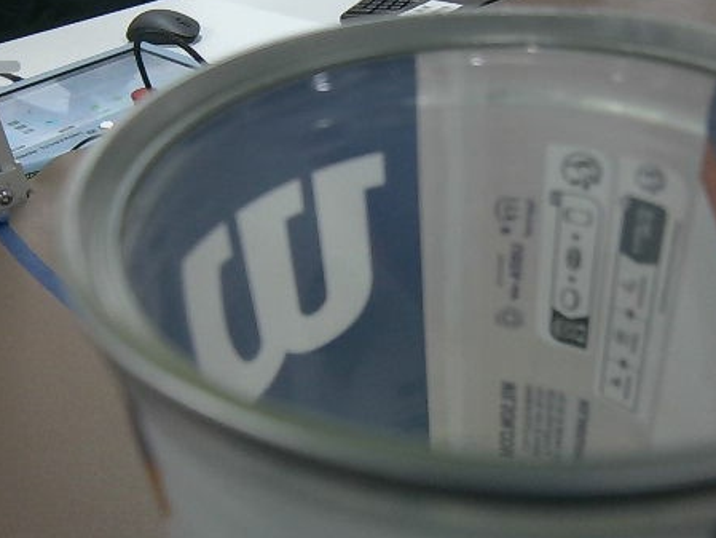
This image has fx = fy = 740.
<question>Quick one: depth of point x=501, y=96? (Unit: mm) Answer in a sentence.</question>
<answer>From the viewpoint of this photo, point x=501, y=96 is 162 millimetres away.</answer>
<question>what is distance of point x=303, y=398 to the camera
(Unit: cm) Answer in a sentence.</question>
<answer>Point x=303, y=398 has a depth from the camera of 16.6 centimetres.</answer>
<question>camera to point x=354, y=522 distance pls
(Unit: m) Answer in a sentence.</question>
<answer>From the lens, point x=354, y=522 is about 0.086 metres away.</answer>
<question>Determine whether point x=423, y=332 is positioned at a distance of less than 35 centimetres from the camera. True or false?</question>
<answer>true</answer>
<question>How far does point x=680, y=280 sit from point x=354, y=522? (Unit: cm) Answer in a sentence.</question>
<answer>Between point x=354, y=522 and point x=680, y=280, the distance is 10.2 centimetres.</answer>
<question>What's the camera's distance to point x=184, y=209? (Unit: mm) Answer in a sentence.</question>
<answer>From the lens, point x=184, y=209 is about 134 millimetres away.</answer>
